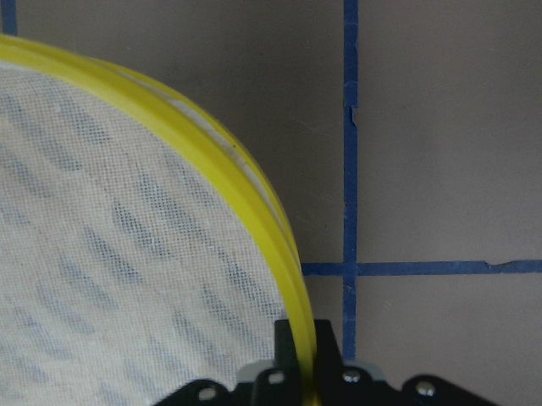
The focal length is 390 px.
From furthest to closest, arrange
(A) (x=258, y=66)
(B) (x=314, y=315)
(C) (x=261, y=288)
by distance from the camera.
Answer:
(B) (x=314, y=315) → (A) (x=258, y=66) → (C) (x=261, y=288)

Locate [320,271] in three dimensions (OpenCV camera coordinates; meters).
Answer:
(0.033, 0.053, 0.294)

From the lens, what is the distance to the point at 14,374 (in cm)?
16.9

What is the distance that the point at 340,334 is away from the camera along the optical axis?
0.985 ft

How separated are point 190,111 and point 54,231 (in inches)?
3.05

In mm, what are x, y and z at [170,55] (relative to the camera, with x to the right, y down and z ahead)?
(-74, -102, 275)

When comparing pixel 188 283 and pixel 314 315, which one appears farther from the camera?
pixel 314 315

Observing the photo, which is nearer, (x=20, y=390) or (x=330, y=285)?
(x=20, y=390)

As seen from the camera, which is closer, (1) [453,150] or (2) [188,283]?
(2) [188,283]

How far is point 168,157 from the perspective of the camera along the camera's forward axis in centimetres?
14.8

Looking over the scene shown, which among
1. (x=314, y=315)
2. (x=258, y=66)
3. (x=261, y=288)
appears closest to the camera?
(x=261, y=288)

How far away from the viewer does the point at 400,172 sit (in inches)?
11.34

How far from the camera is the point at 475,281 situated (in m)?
0.298

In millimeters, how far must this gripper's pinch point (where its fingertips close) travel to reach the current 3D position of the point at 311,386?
28

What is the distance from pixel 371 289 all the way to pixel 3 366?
0.754ft

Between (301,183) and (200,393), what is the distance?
0.198 m

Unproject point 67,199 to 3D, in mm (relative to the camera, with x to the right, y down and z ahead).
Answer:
(-82, 0, 153)

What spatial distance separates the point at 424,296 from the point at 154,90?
257mm

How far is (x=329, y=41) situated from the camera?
0.276 metres

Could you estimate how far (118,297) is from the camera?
0.163 metres

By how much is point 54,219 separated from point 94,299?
0.037 m

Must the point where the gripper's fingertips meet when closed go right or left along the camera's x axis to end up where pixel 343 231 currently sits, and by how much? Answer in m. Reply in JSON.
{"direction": "right", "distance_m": 0.039}

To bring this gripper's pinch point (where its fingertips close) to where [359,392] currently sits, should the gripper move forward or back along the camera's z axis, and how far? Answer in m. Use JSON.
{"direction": "back", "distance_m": 0.053}

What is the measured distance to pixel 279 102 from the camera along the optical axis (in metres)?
0.281

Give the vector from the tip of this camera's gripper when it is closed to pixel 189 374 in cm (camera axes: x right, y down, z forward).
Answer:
(-4.8, 1.5, 0.9)

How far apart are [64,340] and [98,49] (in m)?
0.200

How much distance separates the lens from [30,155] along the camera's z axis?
148 mm
